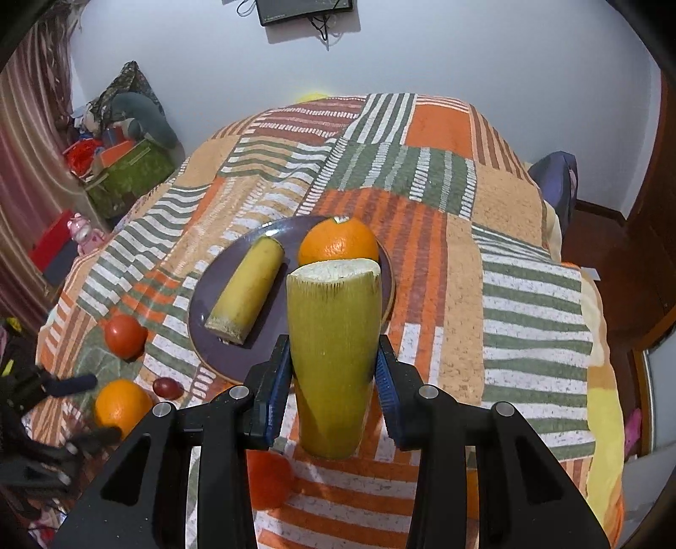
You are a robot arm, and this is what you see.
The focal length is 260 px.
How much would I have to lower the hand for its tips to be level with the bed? Roughly 5.7 cm.
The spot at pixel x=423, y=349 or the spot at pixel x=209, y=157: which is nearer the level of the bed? The spot at pixel x=423, y=349.
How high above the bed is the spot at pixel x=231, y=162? Roughly 3.1 cm.
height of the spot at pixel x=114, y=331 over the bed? Roughly 2.8 cm.
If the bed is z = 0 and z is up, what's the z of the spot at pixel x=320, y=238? Roughly 4.5 cm.
